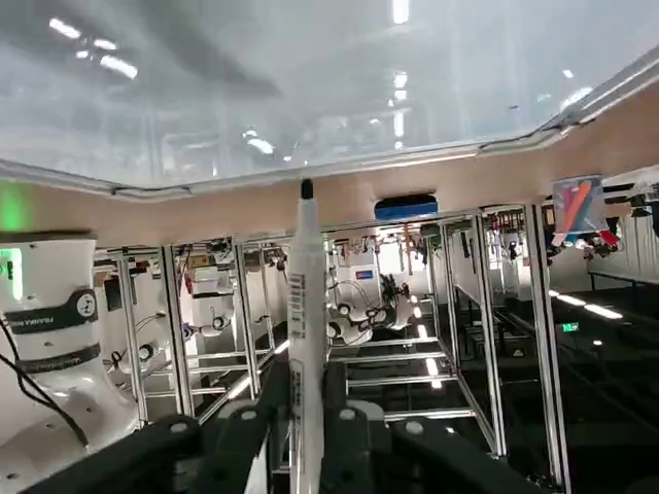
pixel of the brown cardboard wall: no brown cardboard wall in this image
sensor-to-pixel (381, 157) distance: 27.2 centimetres
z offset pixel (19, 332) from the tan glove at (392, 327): no tan glove in view
